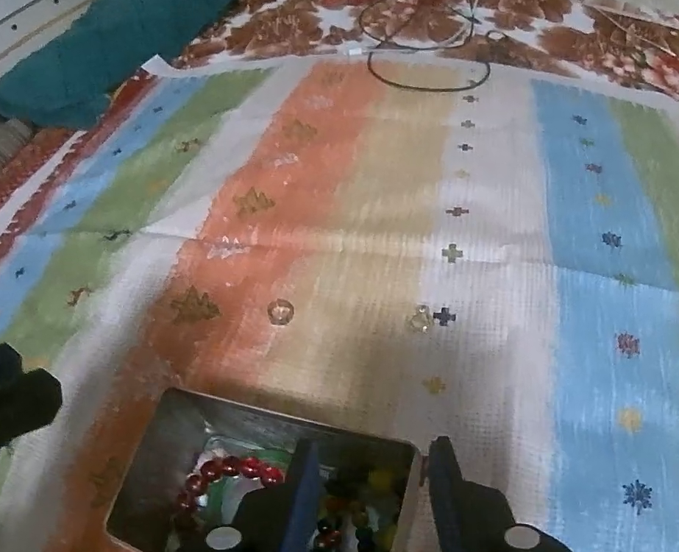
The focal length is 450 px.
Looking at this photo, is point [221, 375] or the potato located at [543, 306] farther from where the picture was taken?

Potato not visible

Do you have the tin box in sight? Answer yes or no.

Yes

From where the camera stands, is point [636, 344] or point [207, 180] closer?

Point [636, 344]

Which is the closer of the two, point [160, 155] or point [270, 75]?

Point [160, 155]

